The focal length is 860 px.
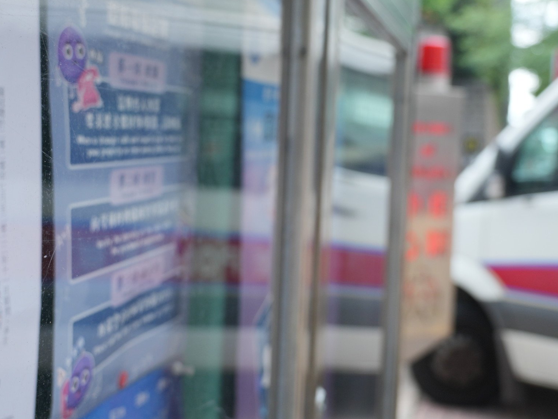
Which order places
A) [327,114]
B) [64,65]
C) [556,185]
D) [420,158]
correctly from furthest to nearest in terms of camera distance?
[556,185]
[420,158]
[327,114]
[64,65]

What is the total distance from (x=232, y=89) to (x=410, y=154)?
133 cm

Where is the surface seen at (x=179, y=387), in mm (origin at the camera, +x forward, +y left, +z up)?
(1312, 152, -272)

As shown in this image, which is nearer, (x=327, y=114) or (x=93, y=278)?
(x=93, y=278)

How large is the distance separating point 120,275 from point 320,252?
1.75ft

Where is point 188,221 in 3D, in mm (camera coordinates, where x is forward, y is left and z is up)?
(1270, 134, -18)

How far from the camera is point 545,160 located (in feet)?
17.0

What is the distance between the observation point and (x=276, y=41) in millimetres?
1431

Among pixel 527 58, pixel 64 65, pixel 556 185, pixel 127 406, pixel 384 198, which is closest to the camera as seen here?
pixel 64 65

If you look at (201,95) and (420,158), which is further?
(420,158)

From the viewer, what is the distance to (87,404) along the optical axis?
1013mm

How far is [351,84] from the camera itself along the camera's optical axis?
85.0 inches

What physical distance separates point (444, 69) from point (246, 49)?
2333 mm

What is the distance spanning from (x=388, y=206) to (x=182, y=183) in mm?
1396

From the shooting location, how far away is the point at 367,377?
103 inches

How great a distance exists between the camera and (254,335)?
1513mm

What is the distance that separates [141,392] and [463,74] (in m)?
21.0

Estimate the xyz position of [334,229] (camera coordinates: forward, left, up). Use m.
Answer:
(2.17, -0.14, -0.05)

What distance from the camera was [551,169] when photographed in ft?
16.8

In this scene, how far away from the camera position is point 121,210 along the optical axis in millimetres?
1043

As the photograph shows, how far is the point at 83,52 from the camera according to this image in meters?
0.91

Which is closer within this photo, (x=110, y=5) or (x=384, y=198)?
(x=110, y=5)

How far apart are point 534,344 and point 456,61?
16010mm
